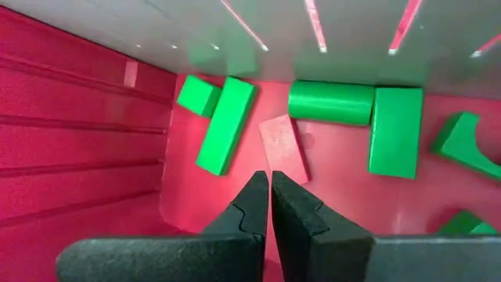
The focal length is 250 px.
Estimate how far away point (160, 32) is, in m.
0.153
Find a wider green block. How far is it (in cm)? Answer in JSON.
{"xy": [395, 131], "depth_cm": 18.1}
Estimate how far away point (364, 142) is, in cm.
21.3
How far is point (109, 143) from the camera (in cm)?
22.2
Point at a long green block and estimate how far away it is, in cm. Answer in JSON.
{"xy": [225, 124], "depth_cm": 24.6}
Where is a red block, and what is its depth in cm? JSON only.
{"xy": [283, 147], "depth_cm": 22.4}
